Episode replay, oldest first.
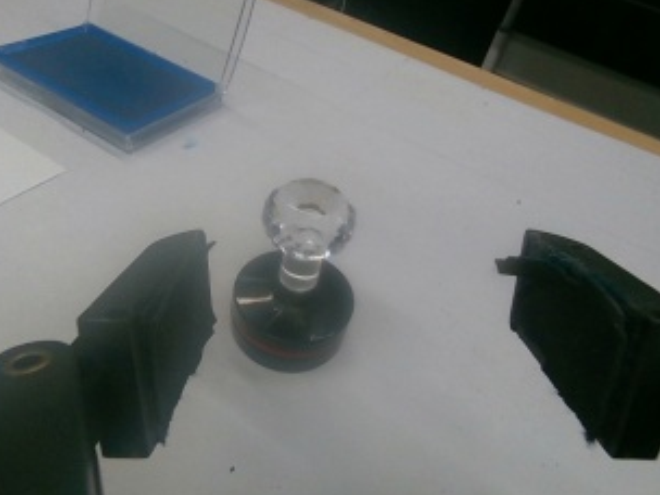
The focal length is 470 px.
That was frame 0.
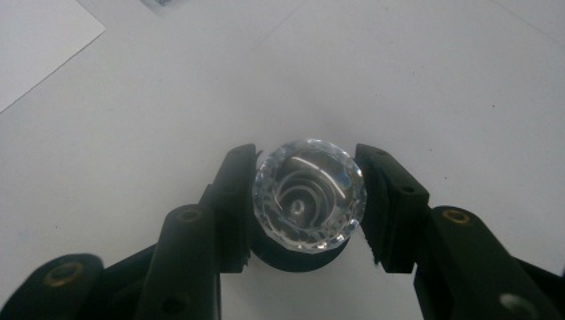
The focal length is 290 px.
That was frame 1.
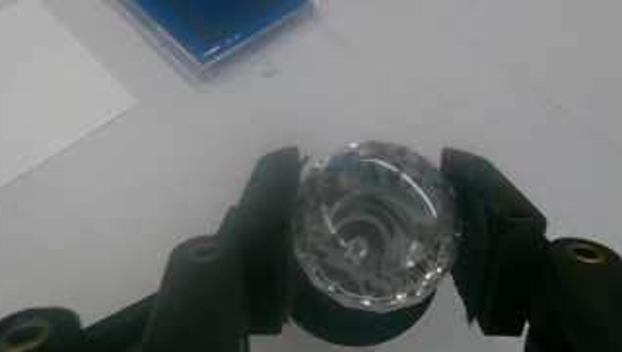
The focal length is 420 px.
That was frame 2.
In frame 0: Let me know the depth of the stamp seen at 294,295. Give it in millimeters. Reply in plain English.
Relative to the camera, the stamp seen at 294,295 sits at a depth of 197 millimetres.
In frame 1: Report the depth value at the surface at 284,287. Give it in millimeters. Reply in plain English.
The range from the camera to the surface at 284,287 is 145 millimetres.
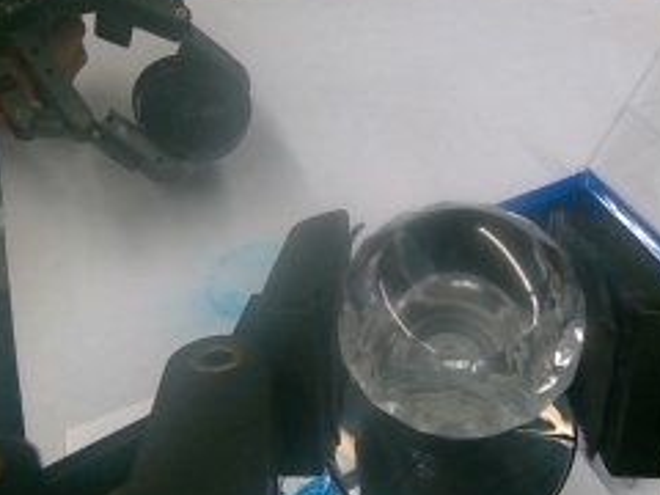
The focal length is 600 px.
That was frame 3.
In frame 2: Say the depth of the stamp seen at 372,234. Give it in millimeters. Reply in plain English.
Along the camera's viewing axis, the stamp seen at 372,234 is 88 millimetres out.
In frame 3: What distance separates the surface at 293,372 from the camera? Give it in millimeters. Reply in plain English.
The camera sees the surface at 293,372 at a depth of 79 millimetres.
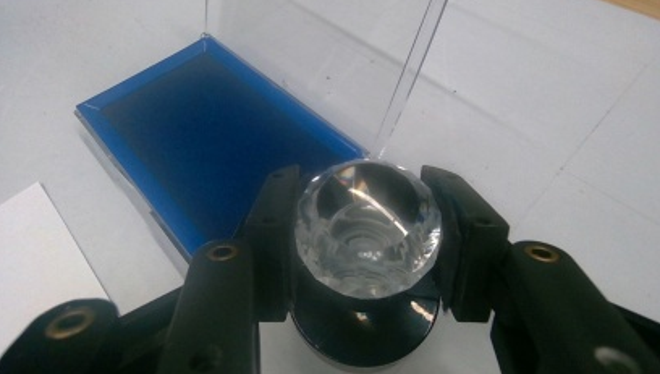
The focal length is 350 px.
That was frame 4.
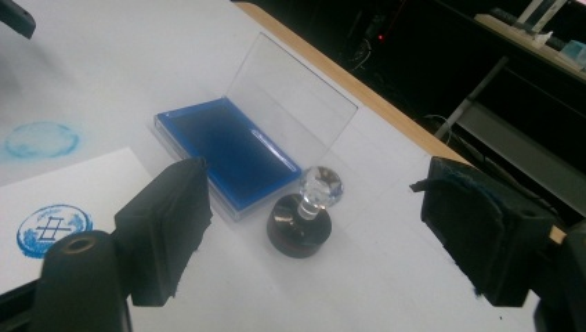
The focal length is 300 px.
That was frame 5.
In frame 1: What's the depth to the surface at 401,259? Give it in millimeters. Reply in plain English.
The distance from the camera to the surface at 401,259 comes out to 80 millimetres.
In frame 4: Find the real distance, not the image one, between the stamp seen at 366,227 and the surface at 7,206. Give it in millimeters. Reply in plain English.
As the crow flies, the stamp seen at 366,227 to the surface at 7,206 is 186 millimetres.
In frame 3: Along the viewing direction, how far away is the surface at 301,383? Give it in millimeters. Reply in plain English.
The depth of the surface at 301,383 is 79 millimetres.
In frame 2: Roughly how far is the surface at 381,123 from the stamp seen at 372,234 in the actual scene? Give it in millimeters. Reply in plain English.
A string stretched from the surface at 381,123 to the stamp seen at 372,234 would measure 161 millimetres.
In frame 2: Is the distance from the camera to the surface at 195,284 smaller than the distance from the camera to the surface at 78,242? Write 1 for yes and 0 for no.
1
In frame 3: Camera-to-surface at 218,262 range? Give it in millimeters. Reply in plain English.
From where the picture was taken, the surface at 218,262 is about 296 millimetres away.
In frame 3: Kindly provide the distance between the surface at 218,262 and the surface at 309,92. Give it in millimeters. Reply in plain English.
The surface at 218,262 and the surface at 309,92 sit about 144 millimetres from each other.
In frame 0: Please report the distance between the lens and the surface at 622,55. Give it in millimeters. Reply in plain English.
The camera sees the surface at 622,55 at a depth of 1455 millimetres.
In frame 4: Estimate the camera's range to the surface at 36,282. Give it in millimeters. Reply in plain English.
The distance from the camera to the surface at 36,282 comes out to 149 millimetres.
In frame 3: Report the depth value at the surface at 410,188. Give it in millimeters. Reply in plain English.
The estimated depth of the surface at 410,188 from the camera is 319 millimetres.
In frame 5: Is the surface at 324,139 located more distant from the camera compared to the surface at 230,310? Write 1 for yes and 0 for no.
1
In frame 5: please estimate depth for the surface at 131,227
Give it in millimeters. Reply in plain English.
The depth of the surface at 131,227 is 63 millimetres.
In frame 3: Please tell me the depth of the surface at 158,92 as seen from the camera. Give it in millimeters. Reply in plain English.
In camera coordinates, the surface at 158,92 has a depth of 285 millimetres.
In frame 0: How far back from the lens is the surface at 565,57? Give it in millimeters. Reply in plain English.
The z-distance from the camera to the surface at 565,57 is 1541 millimetres.
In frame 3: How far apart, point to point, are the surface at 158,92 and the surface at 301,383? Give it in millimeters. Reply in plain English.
Going straight from the surface at 158,92 to the surface at 301,383 covers 236 millimetres.
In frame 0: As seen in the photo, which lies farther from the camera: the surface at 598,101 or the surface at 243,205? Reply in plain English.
Checking the surface at 598,101 against the surface at 243,205, the farther from the camera turns out to be the surface at 598,101.
